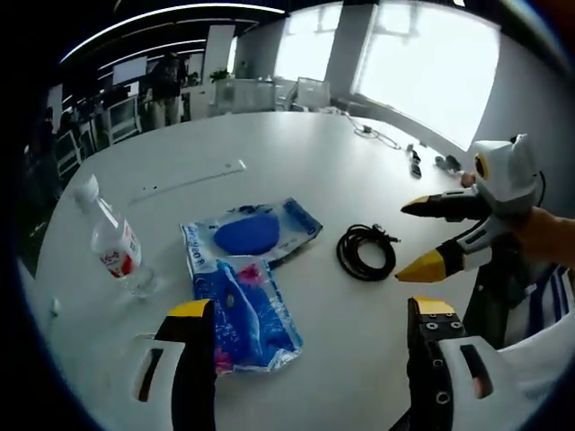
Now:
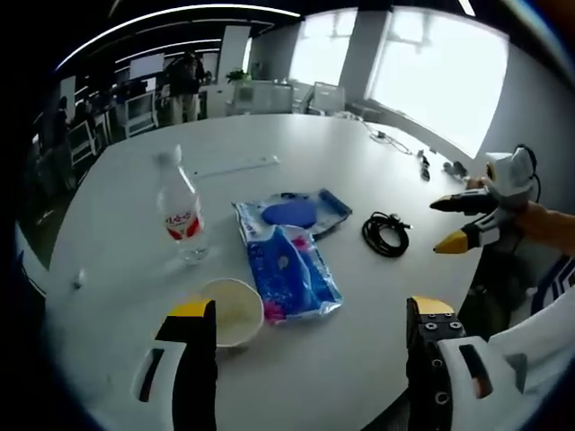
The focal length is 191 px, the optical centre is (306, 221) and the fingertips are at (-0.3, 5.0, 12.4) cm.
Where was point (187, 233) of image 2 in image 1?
[123, 272]
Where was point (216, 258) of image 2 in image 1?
[165, 291]
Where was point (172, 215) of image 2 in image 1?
[102, 254]
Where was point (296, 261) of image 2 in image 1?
[242, 302]
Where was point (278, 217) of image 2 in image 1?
[232, 239]
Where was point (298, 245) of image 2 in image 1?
[250, 277]
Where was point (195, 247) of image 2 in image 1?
[137, 283]
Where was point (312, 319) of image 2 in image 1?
[261, 374]
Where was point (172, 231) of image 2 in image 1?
[109, 269]
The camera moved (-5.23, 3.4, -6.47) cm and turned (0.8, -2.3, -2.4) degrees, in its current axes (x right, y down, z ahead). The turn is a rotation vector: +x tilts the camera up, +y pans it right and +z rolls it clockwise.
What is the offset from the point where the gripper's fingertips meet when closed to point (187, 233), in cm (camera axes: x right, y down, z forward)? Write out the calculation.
In image 1: (123, 272)
Lens distortion: too large to triangulate
Depth ≈ 20.2 cm
Right of the camera ≈ -14.6 cm
Down from the camera ≈ 1.5 cm
Offset = (right, down, depth) - fingertips = (-14.6, 1.5, 20.2) - (-0.3, 5.0, 12.4) = (-14.3, -3.5, 7.8) cm
Between the fingers? no
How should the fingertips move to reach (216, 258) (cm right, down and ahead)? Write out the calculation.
In image 1: (165, 291)
Lens distortion: too large to triangulate
Depth ≈ 26.7 cm
Right of the camera ≈ -13.7 cm
Down from the camera ≈ 5.6 cm
Offset = (right, down, depth) - fingertips = (-13.7, 5.6, 26.7) - (-0.3, 5.0, 12.4) = (-13.4, 0.6, 14.3) cm
Between the fingers? no
